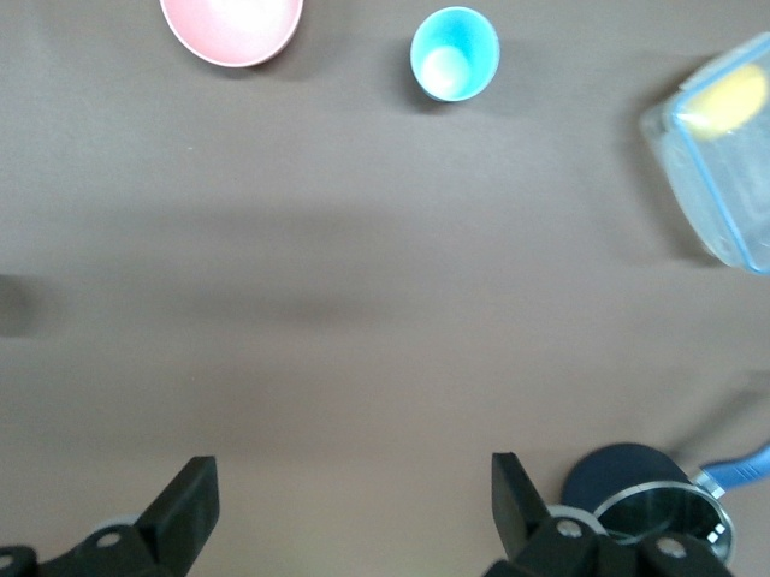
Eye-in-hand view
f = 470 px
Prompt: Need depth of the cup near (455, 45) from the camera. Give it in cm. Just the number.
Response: 47.0

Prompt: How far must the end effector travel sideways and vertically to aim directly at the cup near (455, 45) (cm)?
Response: right by 8.2, up by 27.2

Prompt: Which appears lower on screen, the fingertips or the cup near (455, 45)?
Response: the fingertips

